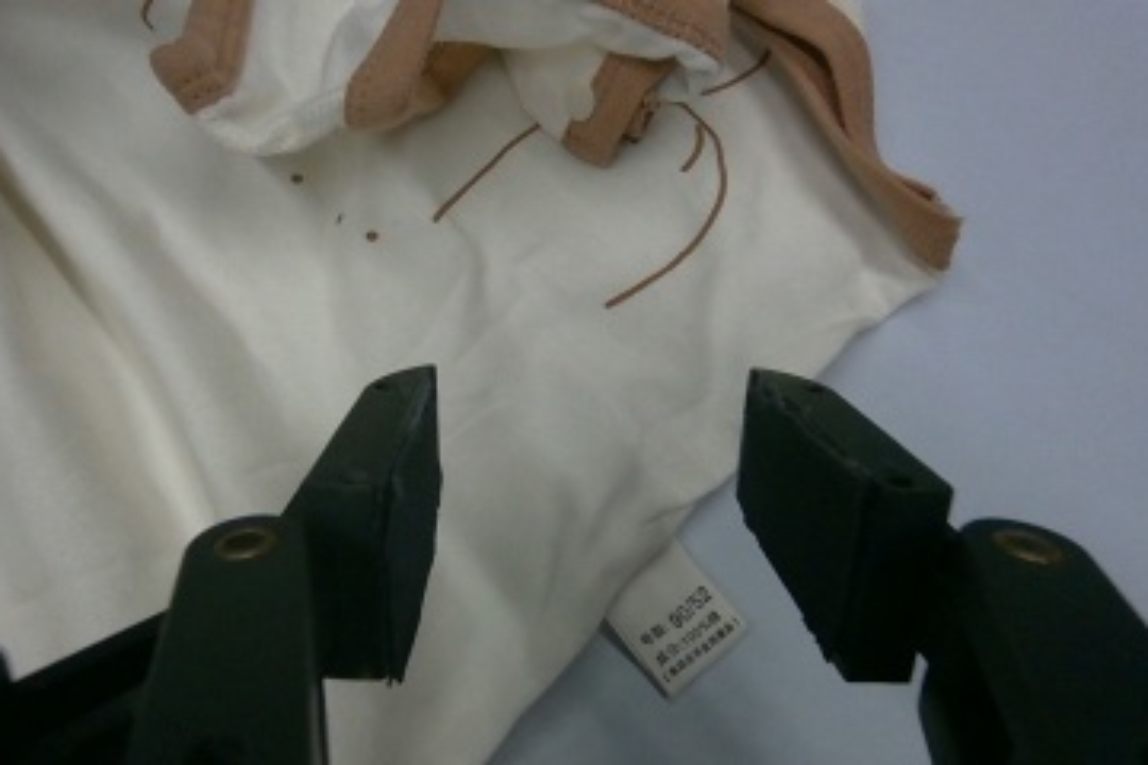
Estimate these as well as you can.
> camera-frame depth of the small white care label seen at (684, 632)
126 millimeters or so.
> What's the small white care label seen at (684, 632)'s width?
The small white care label seen at (684, 632): about 21 millimeters.
